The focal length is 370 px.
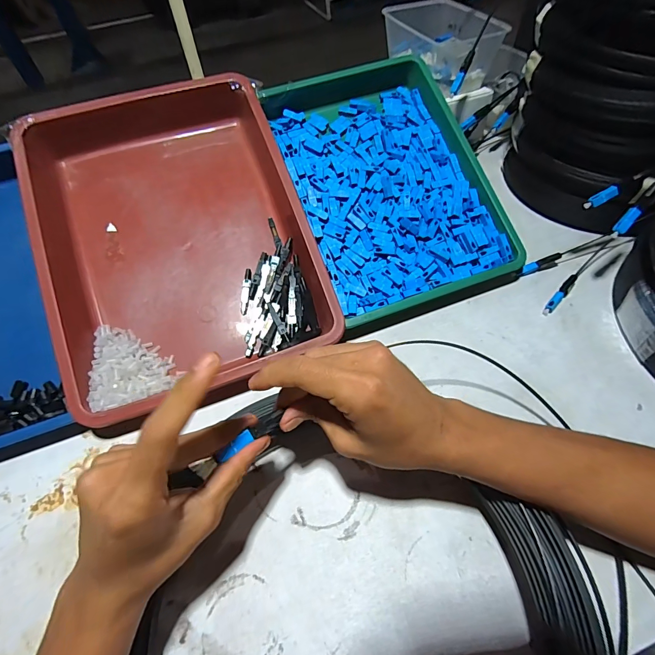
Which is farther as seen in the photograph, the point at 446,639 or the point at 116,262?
the point at 116,262

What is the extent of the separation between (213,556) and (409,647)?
0.520 feet

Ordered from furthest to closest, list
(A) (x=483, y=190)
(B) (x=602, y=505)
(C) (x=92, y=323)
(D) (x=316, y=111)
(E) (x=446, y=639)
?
(D) (x=316, y=111) → (A) (x=483, y=190) → (C) (x=92, y=323) → (E) (x=446, y=639) → (B) (x=602, y=505)

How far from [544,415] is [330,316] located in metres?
0.220

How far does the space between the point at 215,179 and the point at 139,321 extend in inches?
7.79

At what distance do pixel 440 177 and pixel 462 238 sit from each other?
0.295 ft

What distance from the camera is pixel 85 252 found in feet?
1.347

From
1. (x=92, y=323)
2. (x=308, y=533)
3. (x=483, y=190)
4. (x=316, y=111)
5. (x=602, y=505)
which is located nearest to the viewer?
(x=602, y=505)

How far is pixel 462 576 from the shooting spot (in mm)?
271

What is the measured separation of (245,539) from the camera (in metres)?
0.301

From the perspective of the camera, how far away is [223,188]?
0.456m

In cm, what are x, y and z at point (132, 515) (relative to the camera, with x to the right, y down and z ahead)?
(-9.4, 9.0, 17.7)

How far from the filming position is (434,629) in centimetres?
25.4

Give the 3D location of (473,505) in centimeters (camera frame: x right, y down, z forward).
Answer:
(11.9, 14.4, 29.8)

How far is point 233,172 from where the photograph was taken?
46.1 cm

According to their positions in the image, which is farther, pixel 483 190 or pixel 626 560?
pixel 483 190

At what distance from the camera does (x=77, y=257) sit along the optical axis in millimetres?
406

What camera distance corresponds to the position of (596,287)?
1.387 feet

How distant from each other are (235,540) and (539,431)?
24.7cm

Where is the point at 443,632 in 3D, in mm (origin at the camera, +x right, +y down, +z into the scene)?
(80, 210, 253)

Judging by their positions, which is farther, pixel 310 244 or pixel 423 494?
pixel 310 244

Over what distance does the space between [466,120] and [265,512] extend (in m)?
0.580

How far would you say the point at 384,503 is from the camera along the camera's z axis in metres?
0.307
